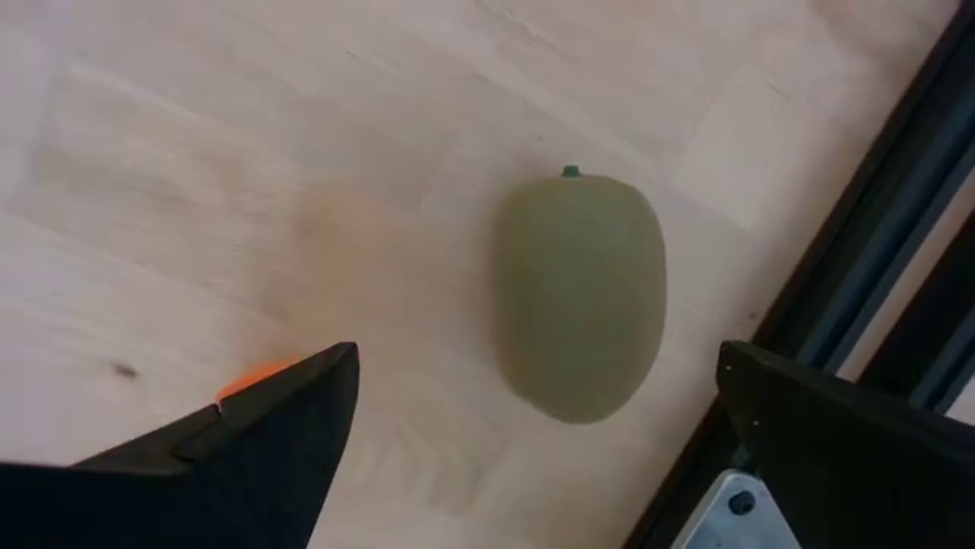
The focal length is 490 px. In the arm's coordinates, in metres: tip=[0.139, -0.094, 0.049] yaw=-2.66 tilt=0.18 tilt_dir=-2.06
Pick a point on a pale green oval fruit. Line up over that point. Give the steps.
Pale green oval fruit: pixel (581, 269)
Where the gripper would land: (507, 308)
Gap right in the picture ~ 0.020 m
Gap up in the picture ~ 0.013 m
Picture right, in the arm's axes = (cos(yaw), sin(yaw)) = (cos(-2.66), sin(-2.66)) = (-0.886, -0.463)
Picture up, in the arm's axes = (-sin(yaw), cos(yaw)) = (0.463, -0.886)
Move = gap right * picture right + gap up * picture up = 0.020 * (-0.886, -0.463) + 0.013 * (0.463, -0.886) = (-0.012, -0.021) m
New position = tip + move = (0.139, -0.094) + (-0.012, -0.021) = (0.127, -0.115) m
Length of the move = sqrt((-0.012)**2 + (-0.021)**2) = 0.024 m
Lined up to begin with (within 0.02 m)? 0.024 >= 0.02, so no
